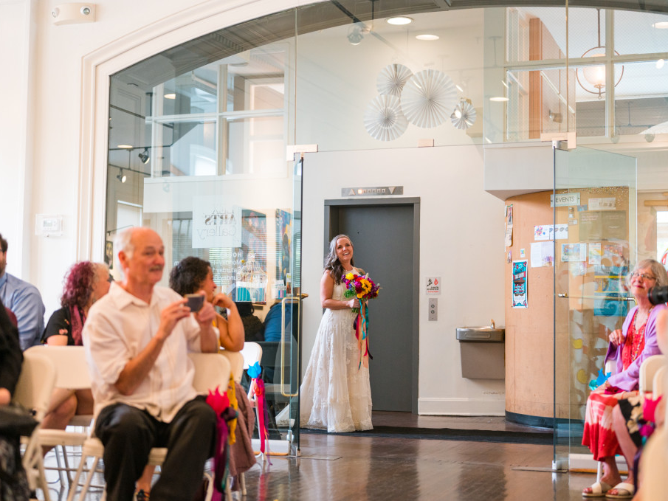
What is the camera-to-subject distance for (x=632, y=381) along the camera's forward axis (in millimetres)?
4612

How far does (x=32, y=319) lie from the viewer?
4.94 m

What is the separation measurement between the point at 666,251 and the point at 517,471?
1819 mm

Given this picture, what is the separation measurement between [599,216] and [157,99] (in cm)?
401

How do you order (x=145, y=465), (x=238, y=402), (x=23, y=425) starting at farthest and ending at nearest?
(x=238, y=402), (x=145, y=465), (x=23, y=425)

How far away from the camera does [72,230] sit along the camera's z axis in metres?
7.13

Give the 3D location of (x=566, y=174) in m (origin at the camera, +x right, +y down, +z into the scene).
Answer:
(1.66, -0.54, 5.54)

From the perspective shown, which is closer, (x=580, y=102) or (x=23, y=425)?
(x=23, y=425)

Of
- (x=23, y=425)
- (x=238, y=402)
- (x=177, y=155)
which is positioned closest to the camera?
(x=23, y=425)

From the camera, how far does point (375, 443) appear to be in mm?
6529

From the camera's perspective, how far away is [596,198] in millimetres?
5520

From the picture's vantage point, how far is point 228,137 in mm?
6677

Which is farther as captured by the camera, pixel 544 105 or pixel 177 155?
pixel 177 155

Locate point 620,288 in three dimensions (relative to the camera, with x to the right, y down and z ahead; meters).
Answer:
(1.98, 0.26, 5.36)

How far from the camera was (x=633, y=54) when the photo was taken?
5.73m

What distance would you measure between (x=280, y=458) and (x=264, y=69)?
3.21 meters

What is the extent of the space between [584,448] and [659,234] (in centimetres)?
156

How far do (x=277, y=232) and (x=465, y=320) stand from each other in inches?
126

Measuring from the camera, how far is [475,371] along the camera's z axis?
335 inches

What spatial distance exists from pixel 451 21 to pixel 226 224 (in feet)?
7.98

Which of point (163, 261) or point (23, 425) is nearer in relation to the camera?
point (23, 425)

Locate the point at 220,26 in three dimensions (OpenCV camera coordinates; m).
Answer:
(-1.01, -1.99, 6.93)

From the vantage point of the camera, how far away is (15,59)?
725cm
